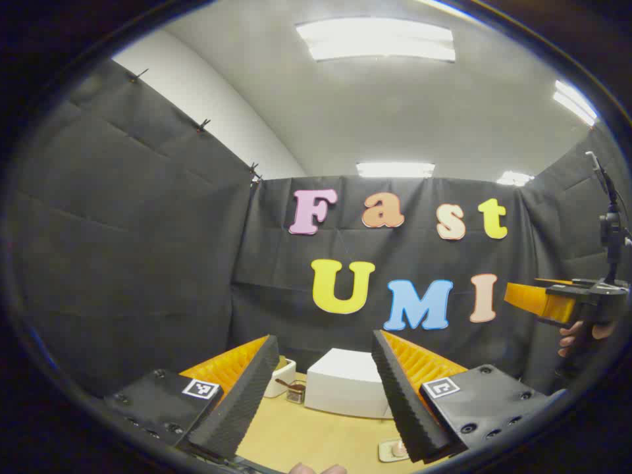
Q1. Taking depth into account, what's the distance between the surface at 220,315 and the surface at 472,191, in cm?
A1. ~185.4 centimeters

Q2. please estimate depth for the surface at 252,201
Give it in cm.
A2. ~143.5 centimeters

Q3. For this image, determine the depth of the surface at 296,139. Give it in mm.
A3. ~2750 millimeters

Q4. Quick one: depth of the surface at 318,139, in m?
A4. ~2.703 meters

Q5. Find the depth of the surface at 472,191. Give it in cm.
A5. ~112.3 centimeters

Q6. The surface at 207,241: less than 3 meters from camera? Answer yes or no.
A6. yes

